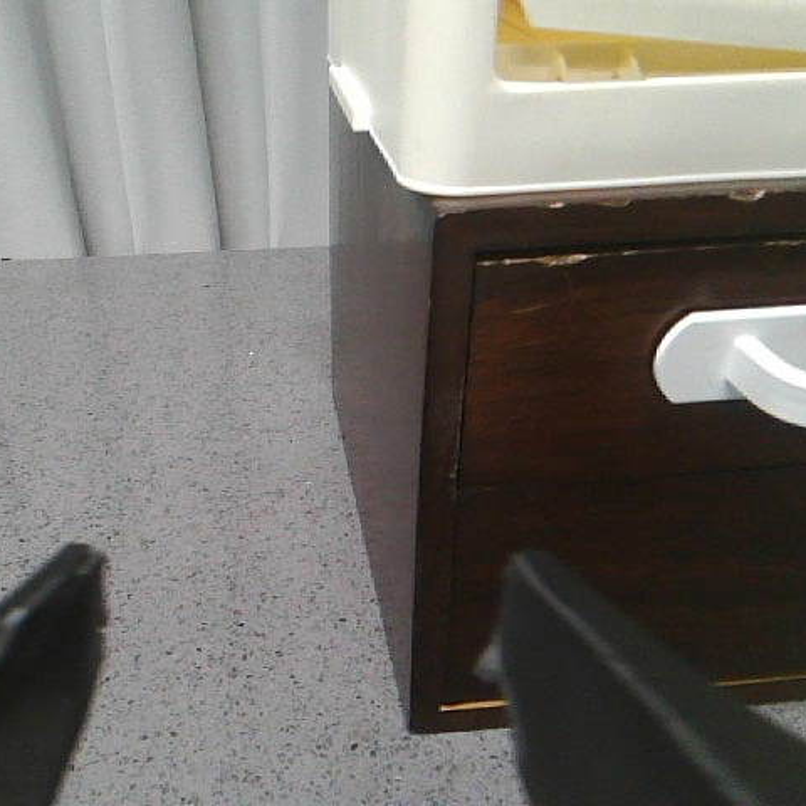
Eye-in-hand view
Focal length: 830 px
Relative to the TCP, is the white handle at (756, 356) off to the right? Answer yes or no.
yes
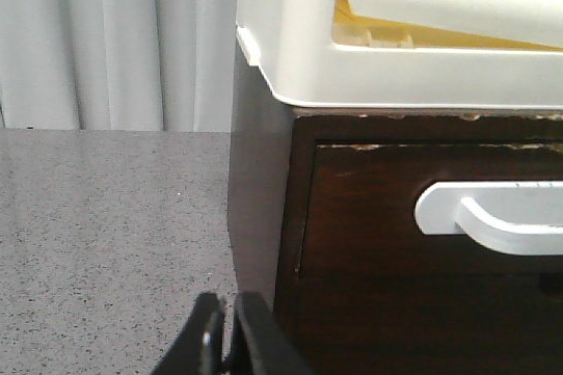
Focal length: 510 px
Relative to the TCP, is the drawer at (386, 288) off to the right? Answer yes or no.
yes
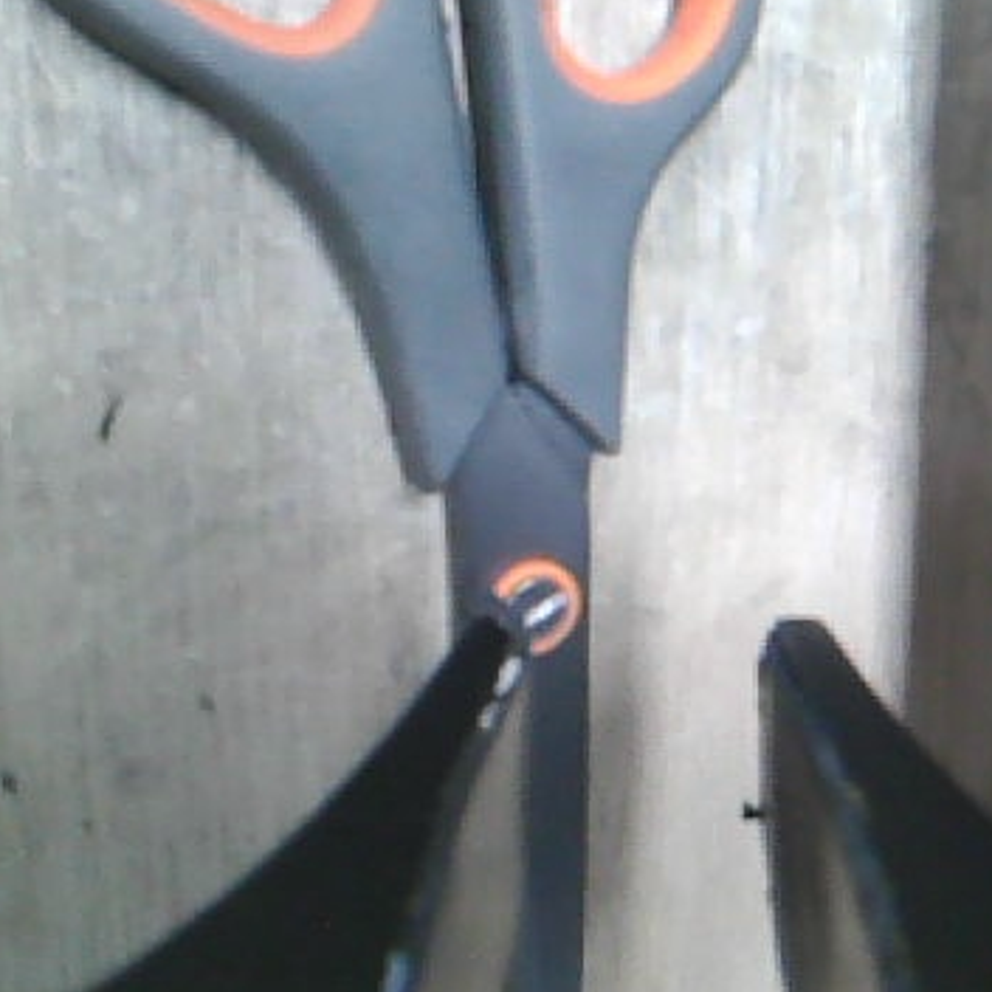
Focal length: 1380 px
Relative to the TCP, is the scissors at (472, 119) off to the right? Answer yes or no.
no
